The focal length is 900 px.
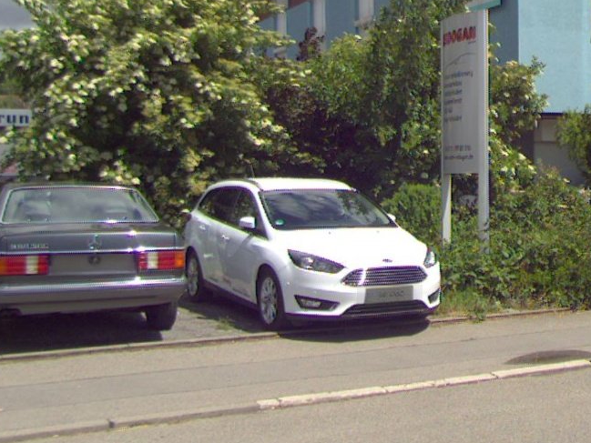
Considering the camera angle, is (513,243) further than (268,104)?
No

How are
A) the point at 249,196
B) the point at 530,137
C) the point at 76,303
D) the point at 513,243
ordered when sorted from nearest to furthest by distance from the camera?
the point at 76,303
the point at 249,196
the point at 513,243
the point at 530,137

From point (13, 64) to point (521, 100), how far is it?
8541mm

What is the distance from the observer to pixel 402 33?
13621 millimetres

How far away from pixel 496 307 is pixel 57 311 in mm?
4585

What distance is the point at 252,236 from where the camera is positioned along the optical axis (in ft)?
30.6

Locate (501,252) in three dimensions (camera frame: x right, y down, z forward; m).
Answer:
(2.53, 0.37, 10.84)

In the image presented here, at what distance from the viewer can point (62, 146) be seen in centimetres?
1403

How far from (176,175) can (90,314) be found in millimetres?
4704

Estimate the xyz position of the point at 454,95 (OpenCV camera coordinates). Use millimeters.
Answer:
(2061, -1565, 11407)

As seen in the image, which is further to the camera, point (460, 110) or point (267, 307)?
point (460, 110)

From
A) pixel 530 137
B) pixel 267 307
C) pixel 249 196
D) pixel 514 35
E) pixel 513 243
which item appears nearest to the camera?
pixel 267 307

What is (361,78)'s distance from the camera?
14348mm

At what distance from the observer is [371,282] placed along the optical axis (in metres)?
8.46

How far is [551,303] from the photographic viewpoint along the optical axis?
991cm

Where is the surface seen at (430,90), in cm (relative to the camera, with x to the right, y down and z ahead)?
(222, -207, 1455)

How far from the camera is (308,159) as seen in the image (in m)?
15.1

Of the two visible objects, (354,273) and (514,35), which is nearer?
(354,273)

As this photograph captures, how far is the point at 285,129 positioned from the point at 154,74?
241 cm

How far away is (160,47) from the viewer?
46.4ft

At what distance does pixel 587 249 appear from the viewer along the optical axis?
10272 millimetres

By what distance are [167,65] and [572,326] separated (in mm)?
7921

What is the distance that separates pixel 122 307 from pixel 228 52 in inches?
249
